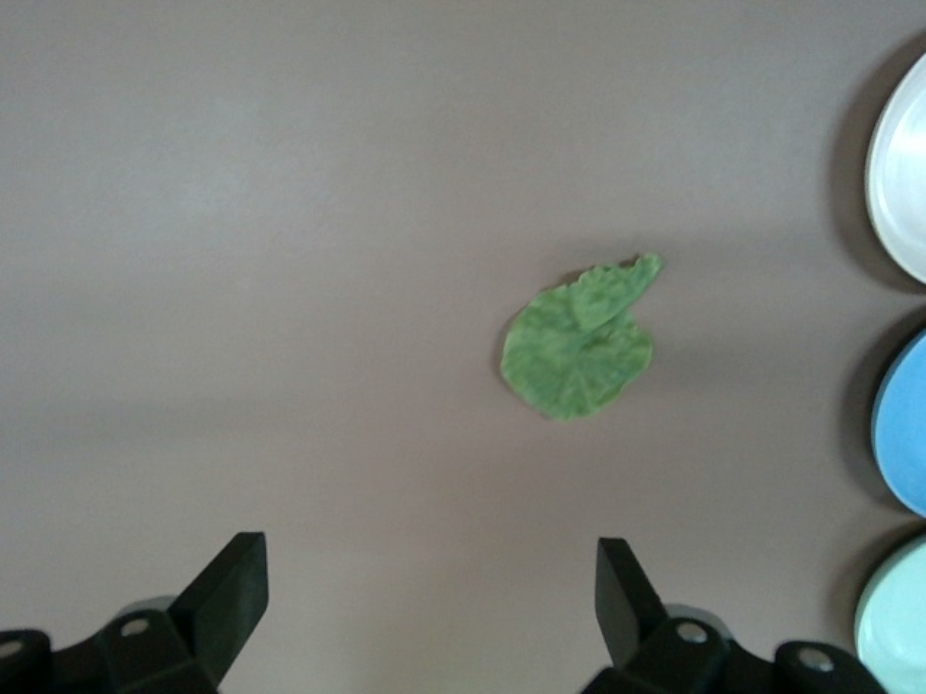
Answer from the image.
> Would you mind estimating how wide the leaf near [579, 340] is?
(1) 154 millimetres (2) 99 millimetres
2
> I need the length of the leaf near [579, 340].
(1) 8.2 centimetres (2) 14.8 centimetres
2
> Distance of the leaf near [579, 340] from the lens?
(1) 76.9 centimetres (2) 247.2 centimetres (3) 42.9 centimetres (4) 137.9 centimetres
3
